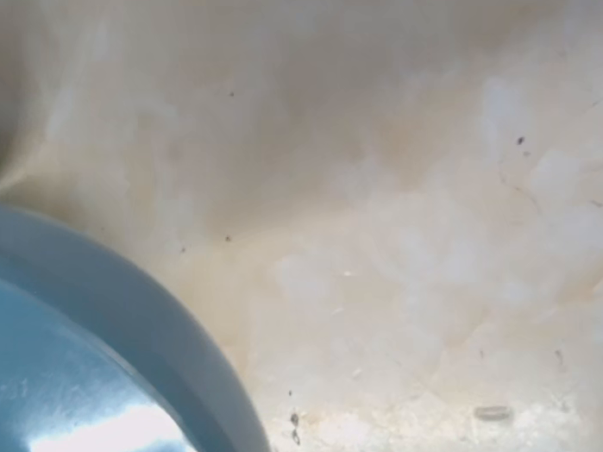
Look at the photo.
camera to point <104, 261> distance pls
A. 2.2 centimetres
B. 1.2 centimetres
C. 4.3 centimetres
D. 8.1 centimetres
D

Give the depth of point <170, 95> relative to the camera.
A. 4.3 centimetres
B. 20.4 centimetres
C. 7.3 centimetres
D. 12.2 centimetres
B

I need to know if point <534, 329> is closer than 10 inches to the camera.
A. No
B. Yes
B

